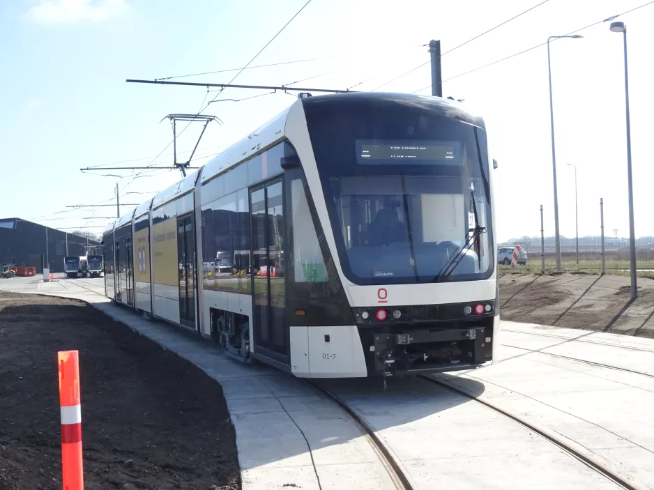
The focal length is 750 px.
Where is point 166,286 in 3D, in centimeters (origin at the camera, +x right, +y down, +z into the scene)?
(-384, 98, 1802)

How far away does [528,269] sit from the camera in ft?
98.6

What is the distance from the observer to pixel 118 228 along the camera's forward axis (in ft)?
87.6

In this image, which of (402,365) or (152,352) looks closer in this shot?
(402,365)

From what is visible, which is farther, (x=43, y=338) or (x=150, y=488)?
(x=43, y=338)

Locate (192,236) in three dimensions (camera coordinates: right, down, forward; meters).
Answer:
(-2.63, -0.16, 14.73)

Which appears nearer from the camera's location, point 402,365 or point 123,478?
point 123,478

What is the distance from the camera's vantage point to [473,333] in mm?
8719

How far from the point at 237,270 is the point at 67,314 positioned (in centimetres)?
1635

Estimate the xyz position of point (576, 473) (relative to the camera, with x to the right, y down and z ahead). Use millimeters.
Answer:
(1896, 1735, 5727)

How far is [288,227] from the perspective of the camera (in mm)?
9094

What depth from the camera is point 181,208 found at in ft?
51.7

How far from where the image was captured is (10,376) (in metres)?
10.6

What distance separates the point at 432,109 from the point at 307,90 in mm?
7722

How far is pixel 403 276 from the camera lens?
850 cm

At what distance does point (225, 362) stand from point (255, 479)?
23.2 feet

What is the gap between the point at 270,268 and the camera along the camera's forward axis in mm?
9750

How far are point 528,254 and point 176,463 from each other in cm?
5426

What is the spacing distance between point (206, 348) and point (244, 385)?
507 centimetres

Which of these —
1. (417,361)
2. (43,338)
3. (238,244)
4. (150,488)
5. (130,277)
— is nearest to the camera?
(150,488)

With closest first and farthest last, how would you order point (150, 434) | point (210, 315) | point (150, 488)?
1. point (150, 488)
2. point (150, 434)
3. point (210, 315)

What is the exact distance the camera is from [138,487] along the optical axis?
5609 millimetres

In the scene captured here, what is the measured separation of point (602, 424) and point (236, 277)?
19.4 feet
